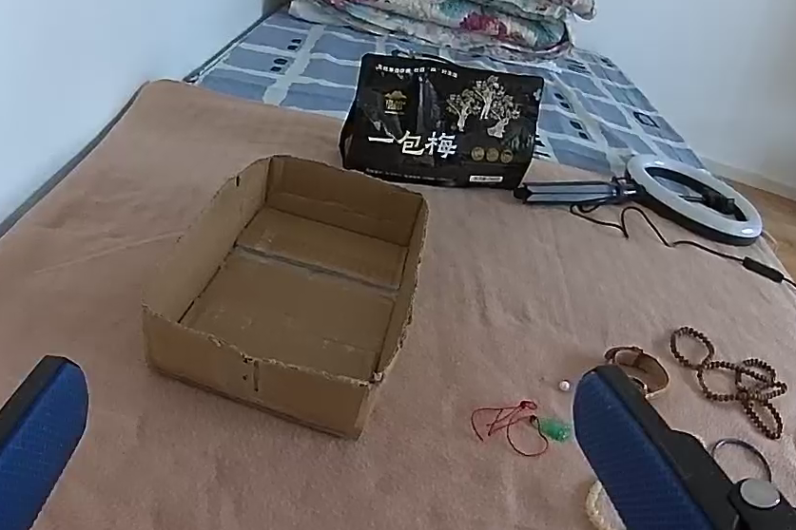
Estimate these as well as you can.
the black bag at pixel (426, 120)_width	15.0 cm
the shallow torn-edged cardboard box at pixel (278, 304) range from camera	48.1 cm
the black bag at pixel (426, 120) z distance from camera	68.7 cm
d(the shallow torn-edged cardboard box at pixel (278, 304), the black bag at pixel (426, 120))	31.8 cm
